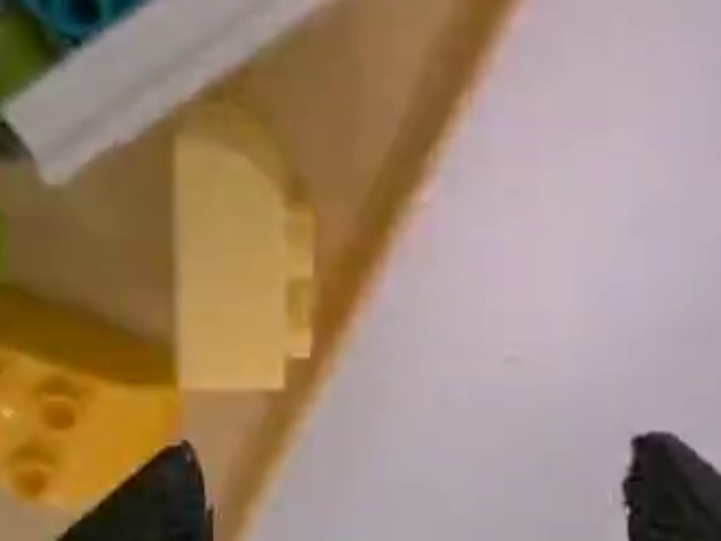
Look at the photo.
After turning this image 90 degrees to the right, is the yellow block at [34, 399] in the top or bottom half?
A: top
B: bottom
A
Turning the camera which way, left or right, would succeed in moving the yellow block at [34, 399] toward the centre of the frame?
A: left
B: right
A
